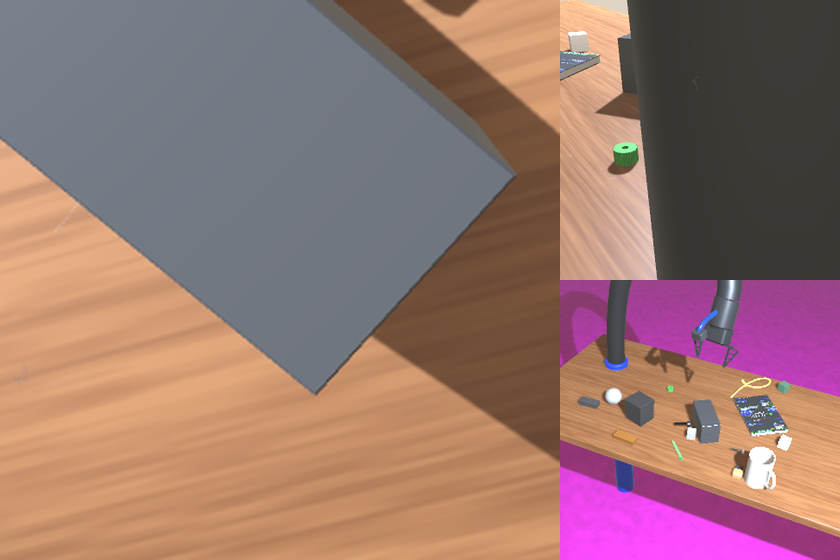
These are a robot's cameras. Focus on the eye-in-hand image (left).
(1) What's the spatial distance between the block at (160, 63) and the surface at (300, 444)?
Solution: 0.132 m
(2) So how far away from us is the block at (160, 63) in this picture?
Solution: 0.259 m
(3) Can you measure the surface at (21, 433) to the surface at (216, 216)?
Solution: 0.120 m
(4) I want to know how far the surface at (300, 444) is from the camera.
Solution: 0.356 m
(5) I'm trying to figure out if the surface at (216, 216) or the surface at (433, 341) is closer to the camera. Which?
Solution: the surface at (216, 216)
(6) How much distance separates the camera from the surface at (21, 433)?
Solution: 0.358 m
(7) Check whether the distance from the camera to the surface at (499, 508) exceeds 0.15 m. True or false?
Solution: true
